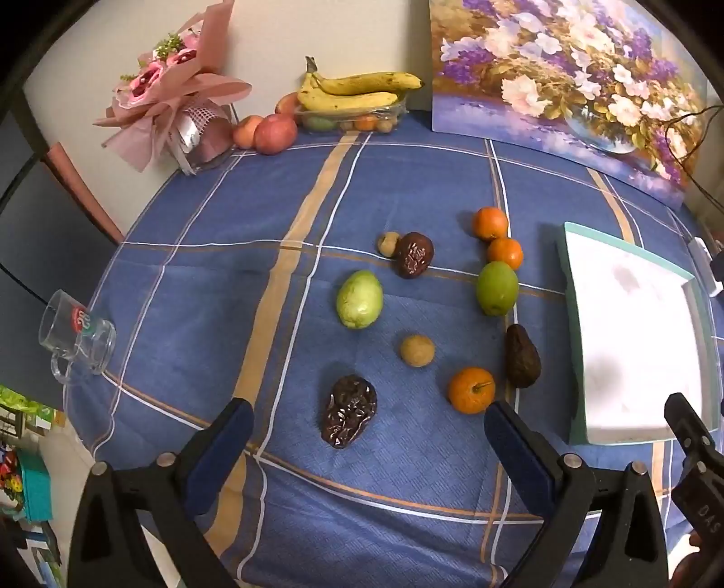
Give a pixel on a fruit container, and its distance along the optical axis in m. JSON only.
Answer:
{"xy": [344, 121], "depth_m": 0.384}

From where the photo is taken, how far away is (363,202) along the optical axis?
12.17 inches

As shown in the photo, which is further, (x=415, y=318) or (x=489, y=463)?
(x=415, y=318)

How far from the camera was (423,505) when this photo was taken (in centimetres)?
17.2

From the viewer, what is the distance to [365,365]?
8.96 inches

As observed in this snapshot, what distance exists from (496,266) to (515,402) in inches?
4.60

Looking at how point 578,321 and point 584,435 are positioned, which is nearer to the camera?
point 584,435

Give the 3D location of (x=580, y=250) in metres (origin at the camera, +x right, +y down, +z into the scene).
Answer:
(0.255, -0.081, 0.250)

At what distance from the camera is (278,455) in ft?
0.657

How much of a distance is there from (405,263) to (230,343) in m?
0.185

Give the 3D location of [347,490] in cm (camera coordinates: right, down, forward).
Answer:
(-1.5, 13.2, 18.4)

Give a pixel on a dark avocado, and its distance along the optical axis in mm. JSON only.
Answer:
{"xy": [521, 356], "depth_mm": 187}

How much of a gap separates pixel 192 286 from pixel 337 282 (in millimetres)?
184

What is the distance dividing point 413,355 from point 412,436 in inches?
2.50

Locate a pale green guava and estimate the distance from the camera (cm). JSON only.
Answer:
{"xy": [359, 299], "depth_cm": 21.9}

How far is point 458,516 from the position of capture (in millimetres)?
164

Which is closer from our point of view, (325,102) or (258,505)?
(258,505)

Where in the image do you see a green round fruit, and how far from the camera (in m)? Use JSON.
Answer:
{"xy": [497, 287], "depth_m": 0.210}

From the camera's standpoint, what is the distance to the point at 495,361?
0.216 metres

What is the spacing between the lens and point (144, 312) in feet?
0.932

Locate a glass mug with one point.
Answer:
[77, 337]

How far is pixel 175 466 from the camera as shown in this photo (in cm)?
5.7

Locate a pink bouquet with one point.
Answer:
(174,95)
